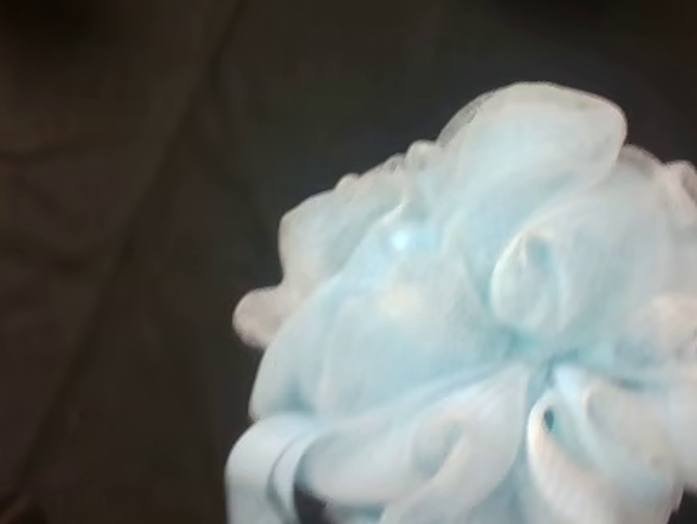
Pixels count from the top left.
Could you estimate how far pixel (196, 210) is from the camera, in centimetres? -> Roughly 38.5 centimetres.
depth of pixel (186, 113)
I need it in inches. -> The depth is 15.5 inches.
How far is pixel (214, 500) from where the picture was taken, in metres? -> Looks like 0.363 metres.
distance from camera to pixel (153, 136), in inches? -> Close to 15.5 inches.
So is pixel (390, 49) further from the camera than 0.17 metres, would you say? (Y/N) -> Y
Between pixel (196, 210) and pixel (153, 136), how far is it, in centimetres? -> roughly 3.4 centimetres
